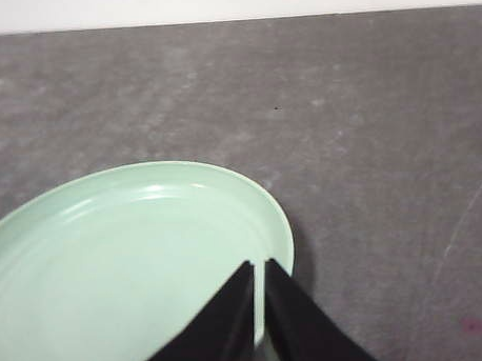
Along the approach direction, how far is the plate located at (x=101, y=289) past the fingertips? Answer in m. Approx. 0.132 m.
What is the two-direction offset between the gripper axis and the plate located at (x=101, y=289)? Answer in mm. 93 mm left, then 101 mm down.
